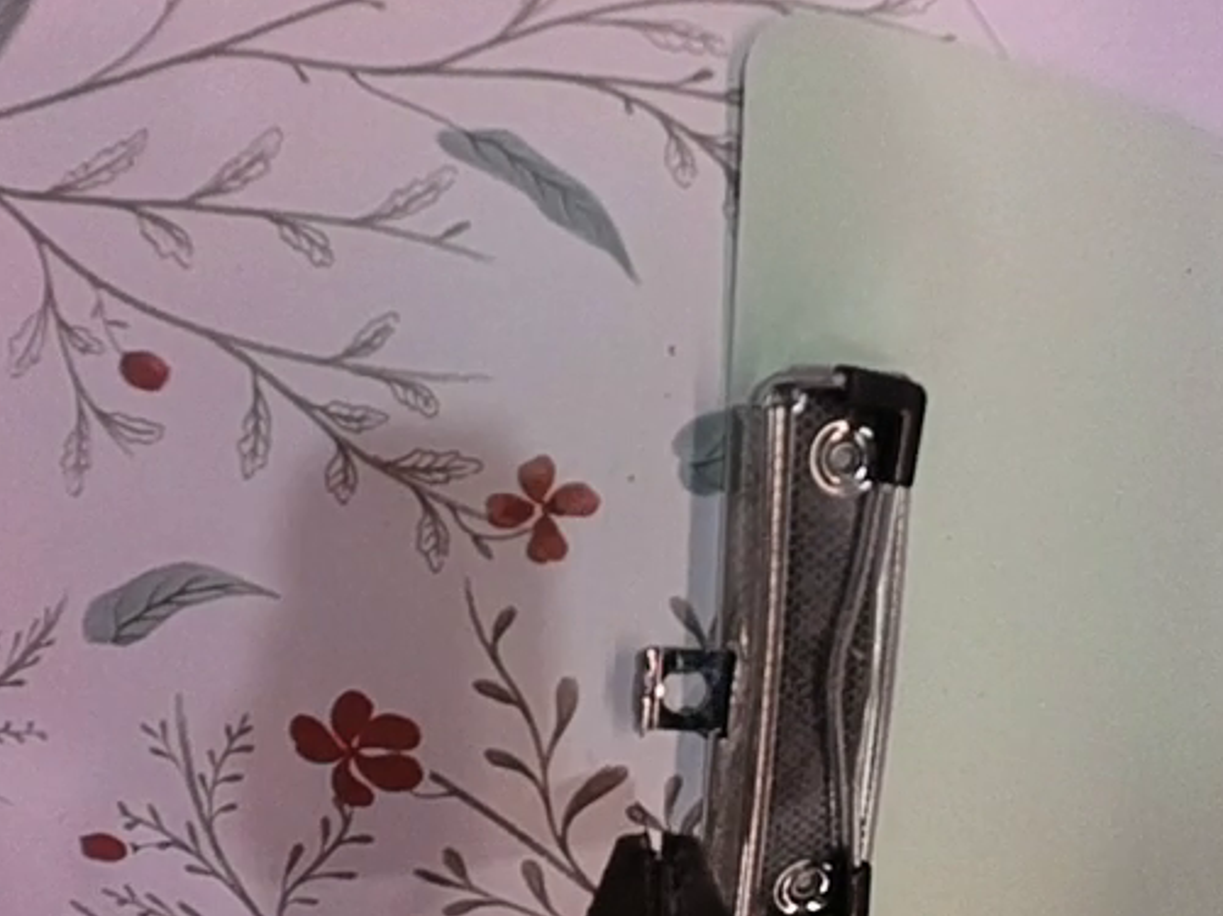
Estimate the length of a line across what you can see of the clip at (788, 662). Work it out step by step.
Real span: about 3.7 cm
Edges: (656, 648), (891, 674)
Span in pixels = sqrt((891 - 656)^2 + (674 - 648)^2) = 236 px
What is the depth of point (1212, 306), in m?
0.15
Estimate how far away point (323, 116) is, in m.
0.11
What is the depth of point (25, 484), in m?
0.10
